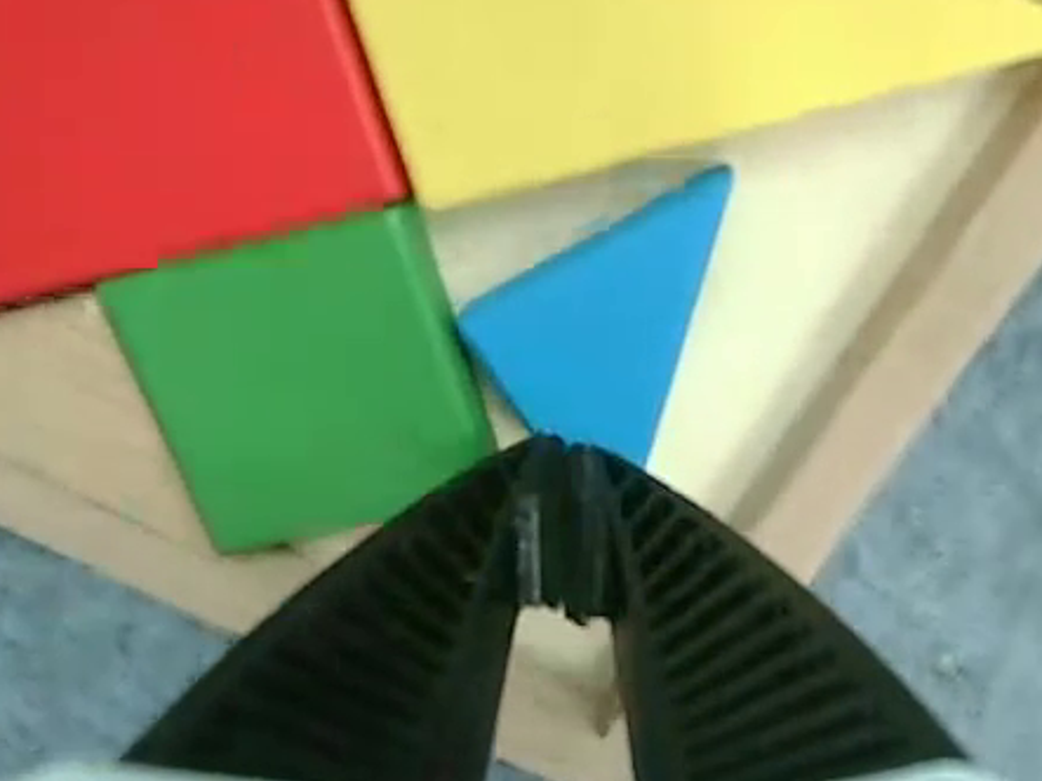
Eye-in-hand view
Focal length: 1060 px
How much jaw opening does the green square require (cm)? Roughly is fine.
4 cm

